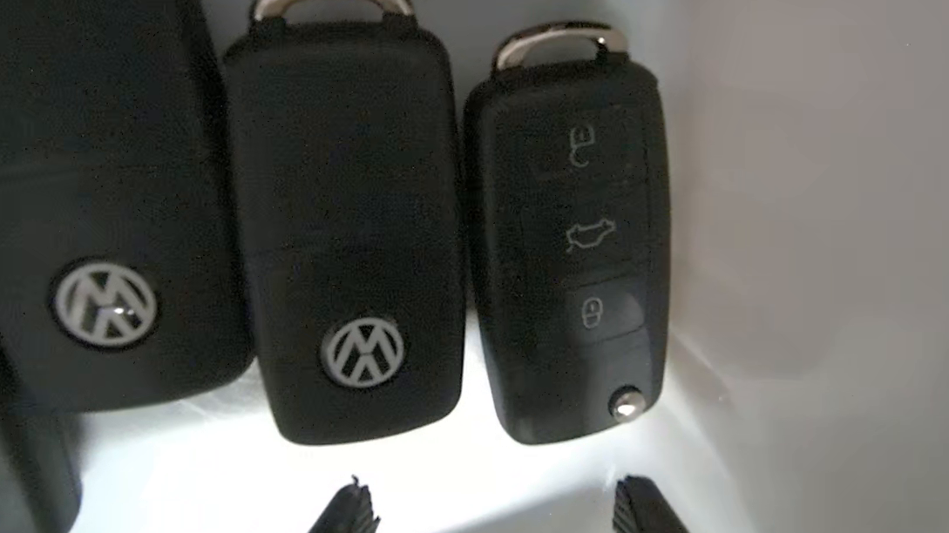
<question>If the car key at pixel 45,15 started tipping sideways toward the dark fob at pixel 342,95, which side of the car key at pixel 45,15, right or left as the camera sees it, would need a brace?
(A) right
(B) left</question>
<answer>A</answer>
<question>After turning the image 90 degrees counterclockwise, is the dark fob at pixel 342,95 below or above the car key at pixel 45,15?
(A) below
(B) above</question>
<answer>B</answer>
